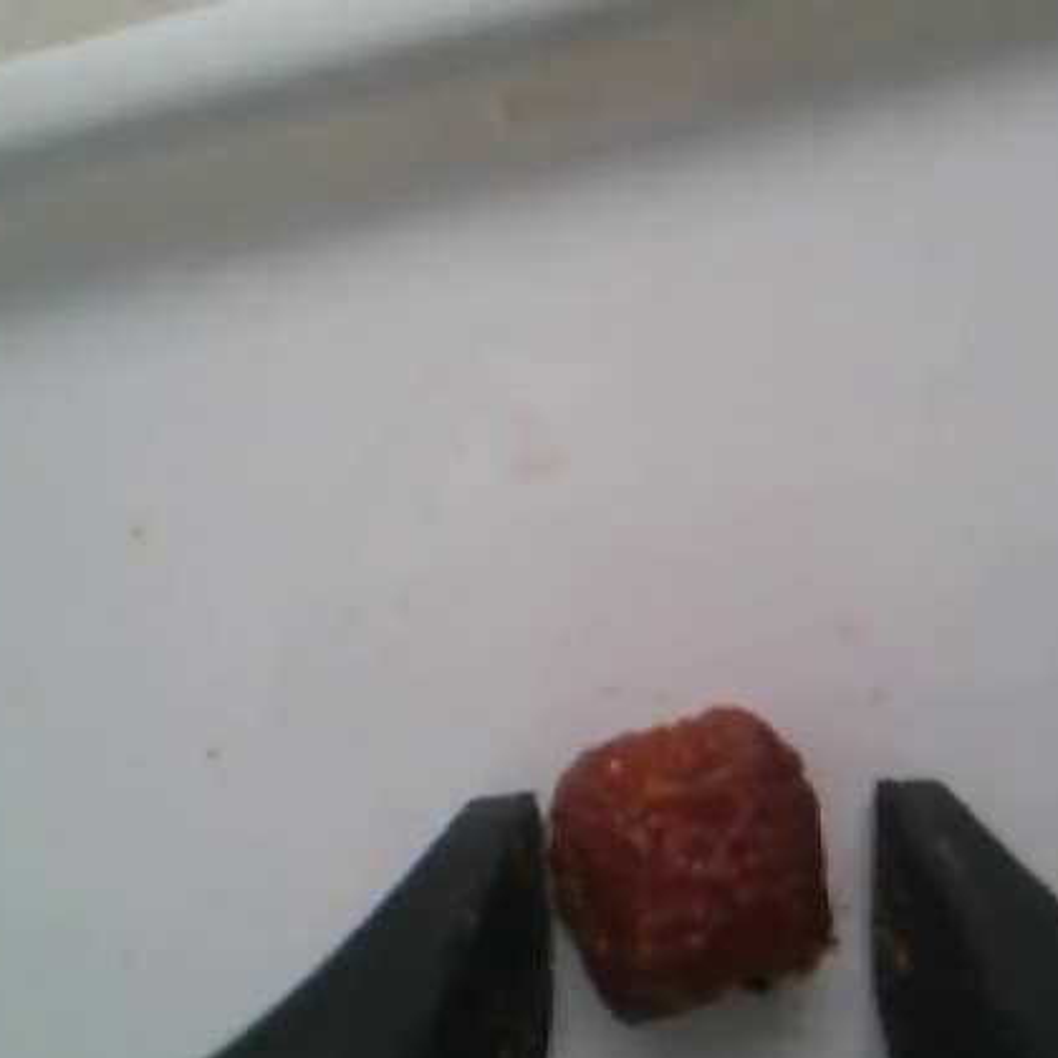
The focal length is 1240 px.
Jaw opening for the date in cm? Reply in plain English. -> The date is roughly 2.3 cm across.
